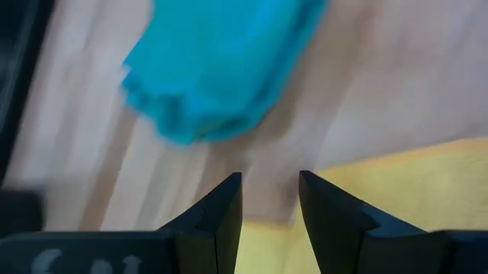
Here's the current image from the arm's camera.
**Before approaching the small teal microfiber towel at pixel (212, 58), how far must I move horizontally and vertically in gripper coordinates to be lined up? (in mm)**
Left by 36 mm and up by 50 mm.

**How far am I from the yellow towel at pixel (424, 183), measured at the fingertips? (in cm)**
9.3 cm.

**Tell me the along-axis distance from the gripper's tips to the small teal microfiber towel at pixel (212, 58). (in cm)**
9.7 cm.

